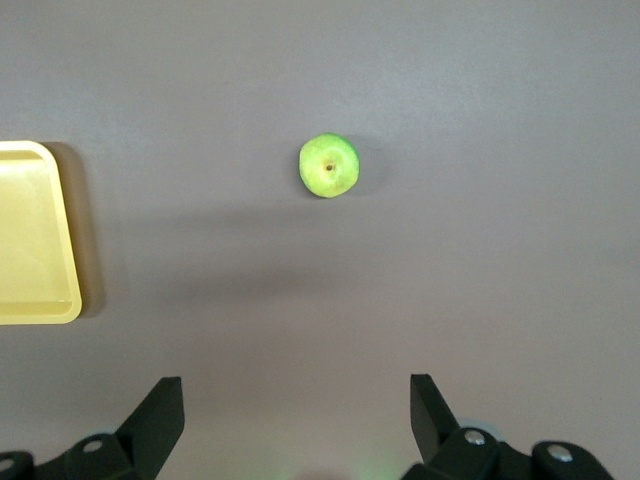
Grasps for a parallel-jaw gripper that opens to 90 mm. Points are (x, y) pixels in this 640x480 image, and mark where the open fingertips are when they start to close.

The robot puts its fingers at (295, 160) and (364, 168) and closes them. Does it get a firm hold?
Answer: Yes

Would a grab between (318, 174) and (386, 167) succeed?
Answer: No

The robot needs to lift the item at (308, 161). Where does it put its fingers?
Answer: [[300, 142], [356, 187]]

